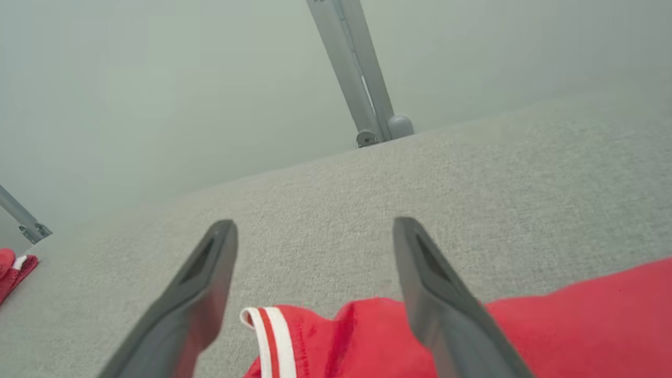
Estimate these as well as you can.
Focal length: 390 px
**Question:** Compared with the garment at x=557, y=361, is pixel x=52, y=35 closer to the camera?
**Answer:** no

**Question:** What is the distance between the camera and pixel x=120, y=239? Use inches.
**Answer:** 17.8 in

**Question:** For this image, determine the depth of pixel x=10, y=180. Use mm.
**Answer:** 963 mm

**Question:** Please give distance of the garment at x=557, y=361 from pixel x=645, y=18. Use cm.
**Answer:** 62.7 cm

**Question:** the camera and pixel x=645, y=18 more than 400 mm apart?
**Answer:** yes

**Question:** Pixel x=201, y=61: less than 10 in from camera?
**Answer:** no

